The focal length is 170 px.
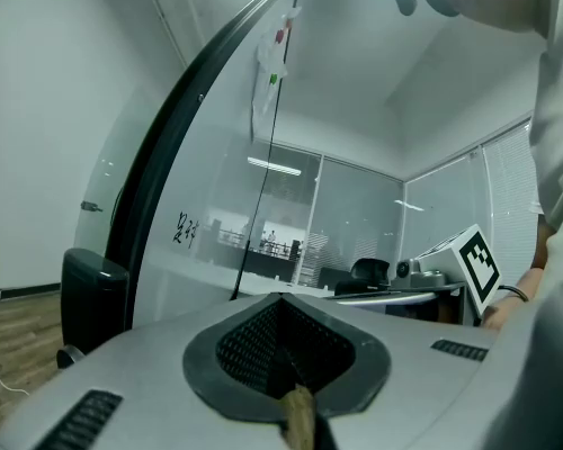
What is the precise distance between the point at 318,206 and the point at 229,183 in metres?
1.83

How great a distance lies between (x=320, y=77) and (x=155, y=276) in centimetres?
302.3

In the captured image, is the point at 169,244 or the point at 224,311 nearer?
the point at 224,311

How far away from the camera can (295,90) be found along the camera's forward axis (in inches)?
80.92

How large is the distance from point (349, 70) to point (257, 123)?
266.5cm

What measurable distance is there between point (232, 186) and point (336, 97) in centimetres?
271.9

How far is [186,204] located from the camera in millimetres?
131

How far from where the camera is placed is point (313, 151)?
201.4cm

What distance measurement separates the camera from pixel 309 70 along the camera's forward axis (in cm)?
191.5

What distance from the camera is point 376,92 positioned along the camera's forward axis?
6.591ft

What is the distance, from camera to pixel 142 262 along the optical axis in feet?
0.28

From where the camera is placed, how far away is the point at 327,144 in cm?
202.8

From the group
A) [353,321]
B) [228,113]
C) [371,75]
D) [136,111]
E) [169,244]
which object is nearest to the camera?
[353,321]

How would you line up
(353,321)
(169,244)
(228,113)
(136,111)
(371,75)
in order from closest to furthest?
(353,321), (169,244), (228,113), (136,111), (371,75)

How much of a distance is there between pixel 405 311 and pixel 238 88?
0.889ft

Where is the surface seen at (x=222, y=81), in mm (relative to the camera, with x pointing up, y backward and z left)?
(123, -113, 51)

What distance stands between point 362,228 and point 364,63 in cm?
228.0

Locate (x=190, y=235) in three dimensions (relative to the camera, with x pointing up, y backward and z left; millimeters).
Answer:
(-12, -159, 91)

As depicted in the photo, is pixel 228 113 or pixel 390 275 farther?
pixel 390 275

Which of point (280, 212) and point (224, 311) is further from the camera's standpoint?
point (280, 212)

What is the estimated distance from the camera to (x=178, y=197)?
11.5cm

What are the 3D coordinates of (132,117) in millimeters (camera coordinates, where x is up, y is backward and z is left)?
(1192, -1322, 1704)

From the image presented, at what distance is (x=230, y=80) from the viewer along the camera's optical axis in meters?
0.12
